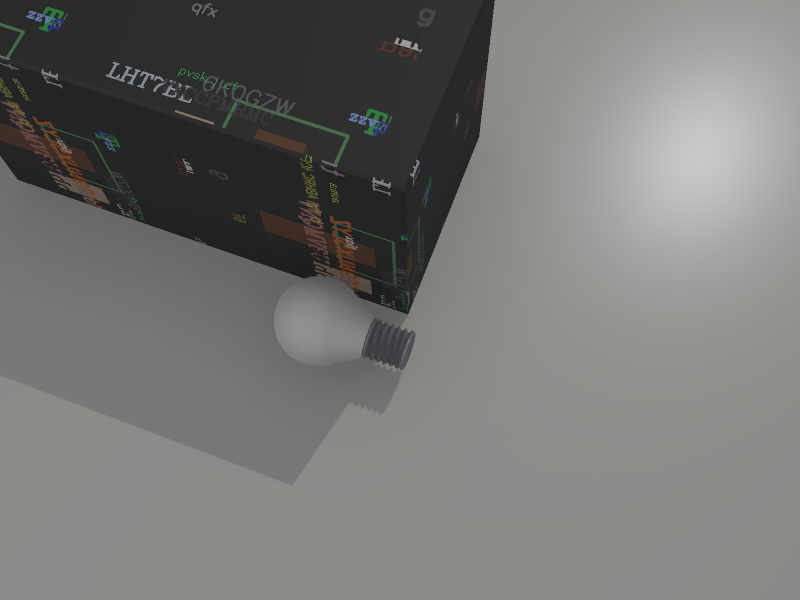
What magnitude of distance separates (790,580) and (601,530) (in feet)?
0.17

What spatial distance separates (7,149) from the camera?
0.30 meters

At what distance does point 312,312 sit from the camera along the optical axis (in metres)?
0.28

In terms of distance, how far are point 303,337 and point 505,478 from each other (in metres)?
0.07

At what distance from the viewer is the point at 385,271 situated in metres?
0.28

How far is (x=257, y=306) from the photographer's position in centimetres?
30.5

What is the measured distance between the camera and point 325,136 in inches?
9.35

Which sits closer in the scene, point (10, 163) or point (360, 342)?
point (360, 342)

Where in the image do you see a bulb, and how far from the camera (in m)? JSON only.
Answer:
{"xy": [335, 326], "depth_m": 0.278}

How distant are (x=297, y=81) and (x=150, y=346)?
3.95 inches

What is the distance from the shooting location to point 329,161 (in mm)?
235

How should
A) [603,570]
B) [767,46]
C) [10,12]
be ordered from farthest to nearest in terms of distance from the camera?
1. [767,46]
2. [603,570]
3. [10,12]

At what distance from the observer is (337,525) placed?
0.28m

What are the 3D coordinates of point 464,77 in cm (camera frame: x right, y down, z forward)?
(1.6, -5.6, 25.8)

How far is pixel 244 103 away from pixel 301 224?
0.136 feet

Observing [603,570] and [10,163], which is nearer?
[603,570]

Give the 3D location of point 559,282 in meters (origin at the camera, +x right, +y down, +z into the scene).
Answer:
(0.048, -0.005, 0.307)

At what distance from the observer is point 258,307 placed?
30.5cm
